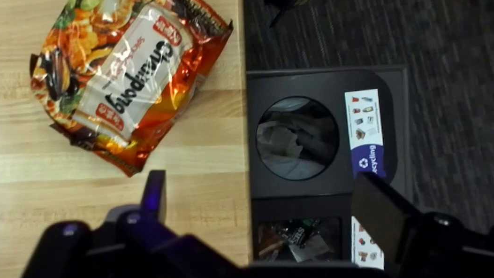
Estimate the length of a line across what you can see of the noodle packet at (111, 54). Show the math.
Actual size ≈ 13.2 cm
Opposite edges: (57, 18), (186, 104)
Apparent size = √((186 - 57)² + (104 - 18)²) = 155 px
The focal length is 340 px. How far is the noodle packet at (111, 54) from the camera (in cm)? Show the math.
Distance from the camera = focal length × actual size / apparent size = 340 × 13.2 / 155 = 29.0 cm
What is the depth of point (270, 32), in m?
1.348
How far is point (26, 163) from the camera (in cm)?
33.1
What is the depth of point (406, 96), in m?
1.326
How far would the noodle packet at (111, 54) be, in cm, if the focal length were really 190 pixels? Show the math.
Distance from the camera = focal length × actual size / apparent size = 190 × 13.2 / 155 = 16.2 cm
